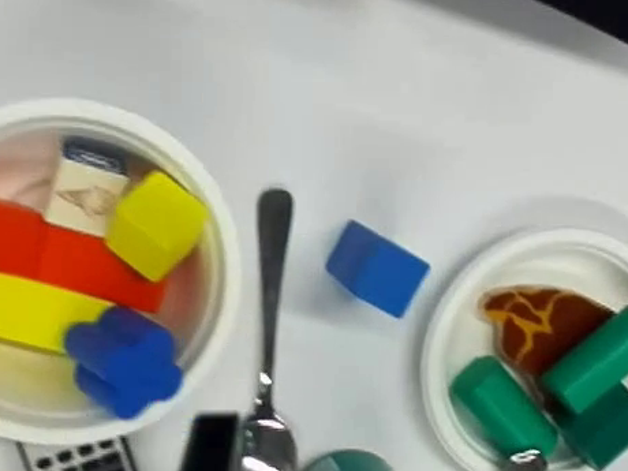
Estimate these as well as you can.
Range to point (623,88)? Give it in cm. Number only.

54.8

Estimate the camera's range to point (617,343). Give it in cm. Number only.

52.0

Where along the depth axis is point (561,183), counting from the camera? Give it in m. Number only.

0.548

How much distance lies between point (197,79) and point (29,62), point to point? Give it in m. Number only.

0.078

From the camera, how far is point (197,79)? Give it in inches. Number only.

19.6

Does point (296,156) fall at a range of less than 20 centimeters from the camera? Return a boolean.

false

